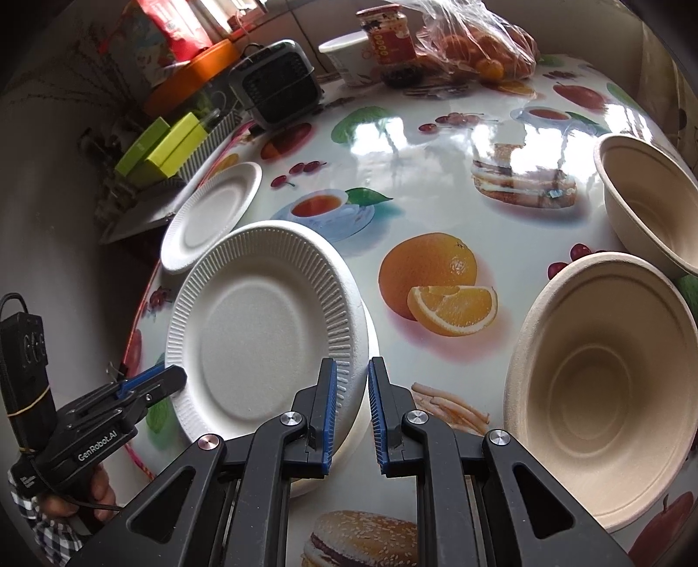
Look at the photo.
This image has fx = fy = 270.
<question>The surface at (389, 320) is how far from the camera? Reply in plain English.</question>
<answer>Maybe 16.3cm.</answer>
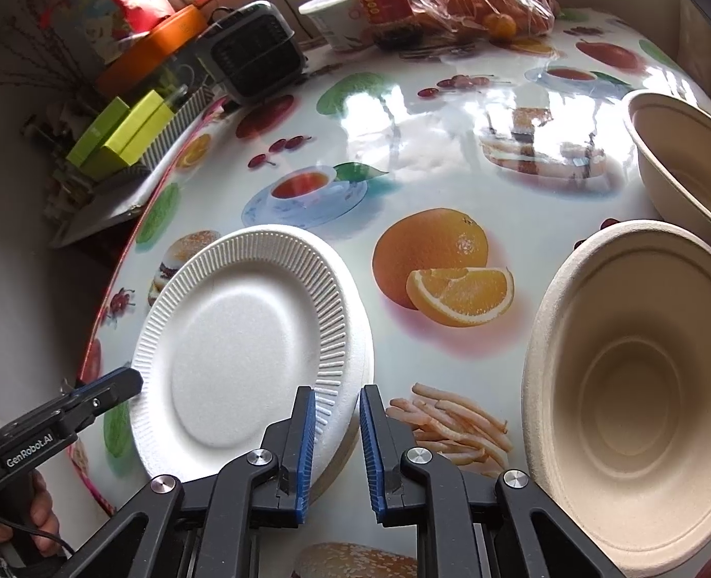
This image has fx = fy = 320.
<question>The surface at (448, 405) is how far from the camera? Reply in plain English.</question>
<answer>Maybe 13.0cm.</answer>
